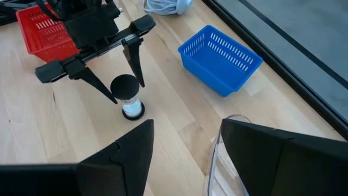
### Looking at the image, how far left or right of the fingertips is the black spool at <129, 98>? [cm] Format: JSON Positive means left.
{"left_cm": 8.1}

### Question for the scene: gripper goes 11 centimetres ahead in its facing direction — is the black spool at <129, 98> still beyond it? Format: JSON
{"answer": true}

